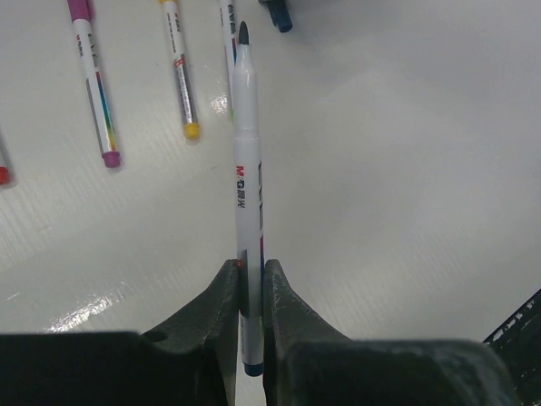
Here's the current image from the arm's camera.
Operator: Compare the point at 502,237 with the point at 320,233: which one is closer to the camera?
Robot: the point at 320,233
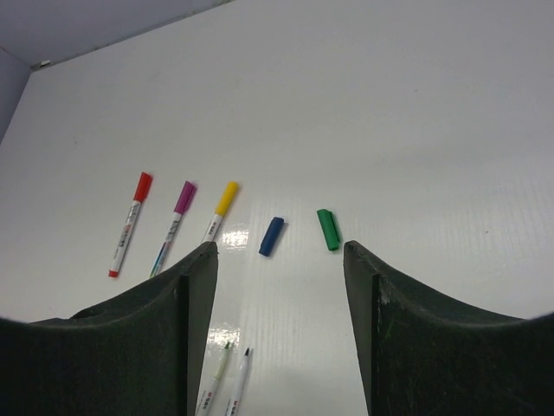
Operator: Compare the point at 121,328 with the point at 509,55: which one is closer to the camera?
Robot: the point at 121,328
